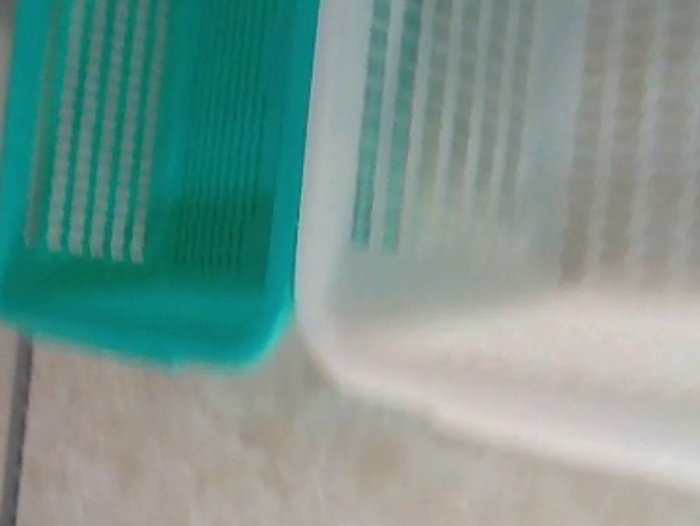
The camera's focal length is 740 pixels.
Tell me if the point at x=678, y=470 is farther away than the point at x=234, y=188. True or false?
False.
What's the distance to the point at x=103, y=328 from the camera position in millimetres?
336 millimetres.
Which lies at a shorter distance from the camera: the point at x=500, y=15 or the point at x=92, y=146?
The point at x=500, y=15.
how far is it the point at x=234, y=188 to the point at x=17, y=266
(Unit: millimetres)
139 millimetres.
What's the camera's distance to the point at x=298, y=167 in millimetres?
263 millimetres.
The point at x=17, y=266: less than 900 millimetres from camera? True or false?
True.
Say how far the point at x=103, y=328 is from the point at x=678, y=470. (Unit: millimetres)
253 millimetres.
